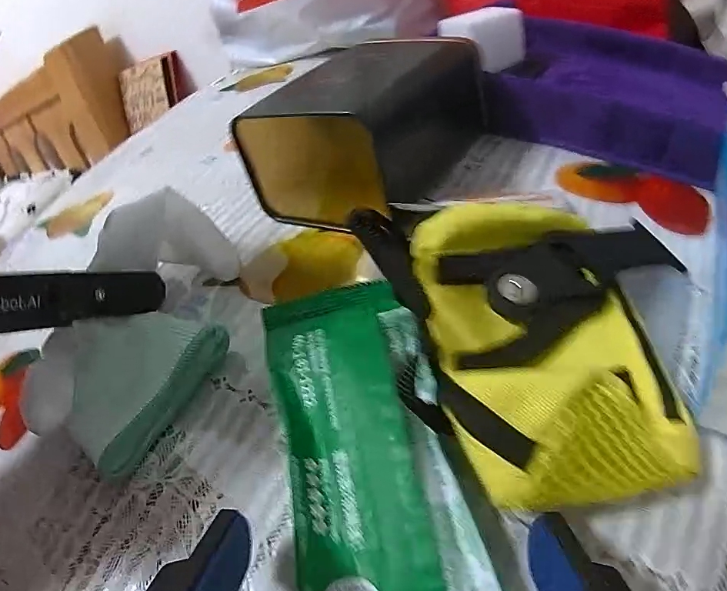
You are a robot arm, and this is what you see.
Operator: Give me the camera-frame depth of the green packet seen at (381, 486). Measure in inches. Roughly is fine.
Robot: around 5 inches
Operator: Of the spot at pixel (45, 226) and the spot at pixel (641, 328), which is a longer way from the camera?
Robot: the spot at pixel (45, 226)
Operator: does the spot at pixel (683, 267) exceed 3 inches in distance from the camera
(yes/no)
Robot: yes
